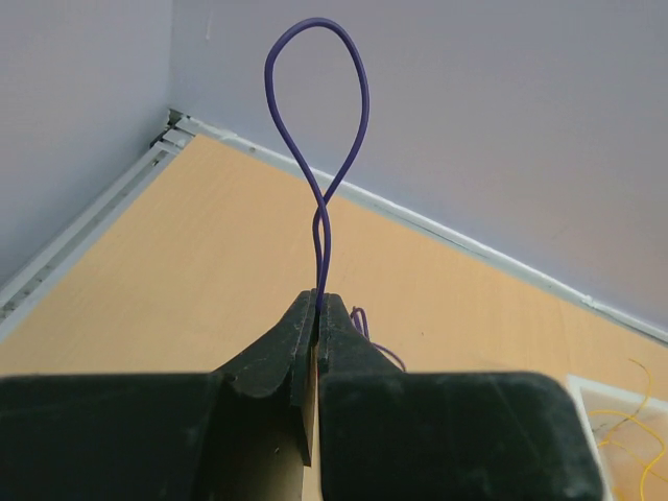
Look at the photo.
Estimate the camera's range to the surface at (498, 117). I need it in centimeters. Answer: 42.0 cm
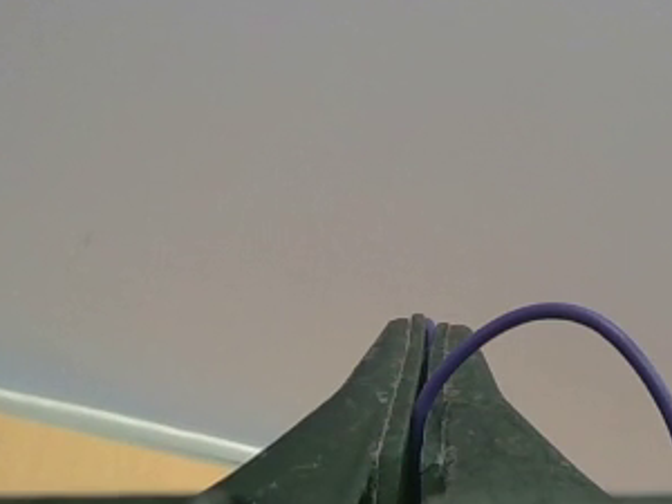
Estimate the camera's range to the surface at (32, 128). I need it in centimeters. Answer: 59.1 cm
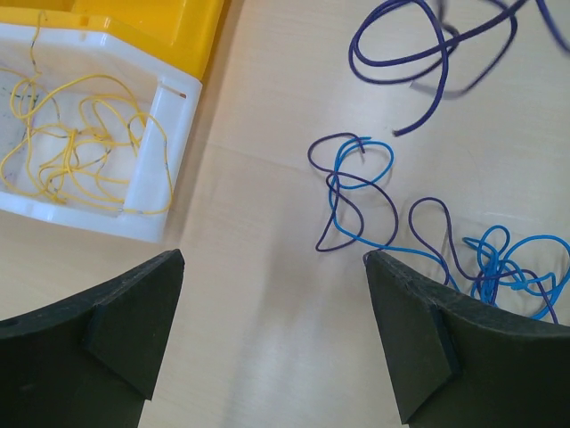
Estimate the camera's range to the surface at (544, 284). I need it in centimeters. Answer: 20.8 cm
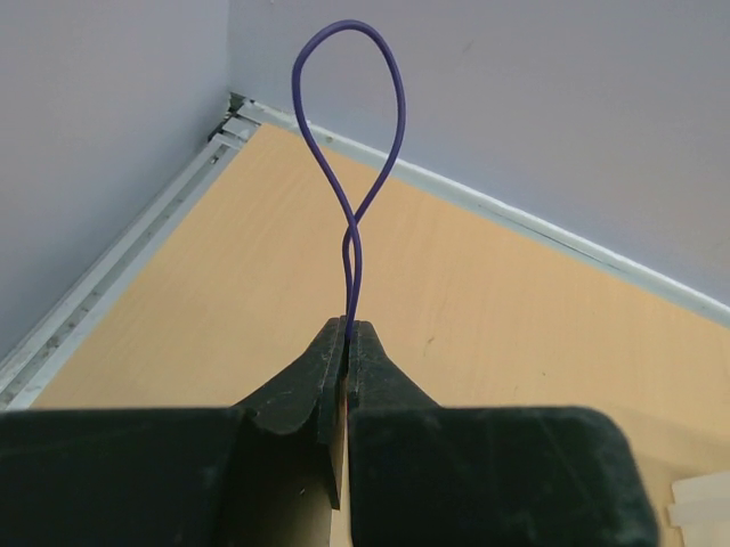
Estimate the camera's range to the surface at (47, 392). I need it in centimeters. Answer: 26.1 cm
